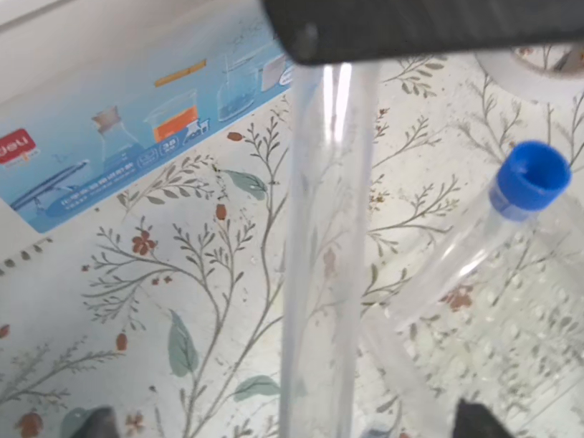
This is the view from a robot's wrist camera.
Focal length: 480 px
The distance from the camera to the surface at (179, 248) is 28 centimetres.
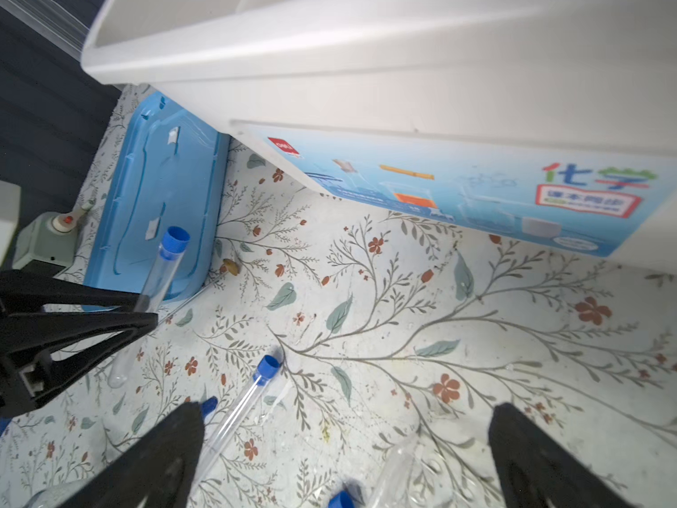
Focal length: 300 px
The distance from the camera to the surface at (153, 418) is 31 centimetres.
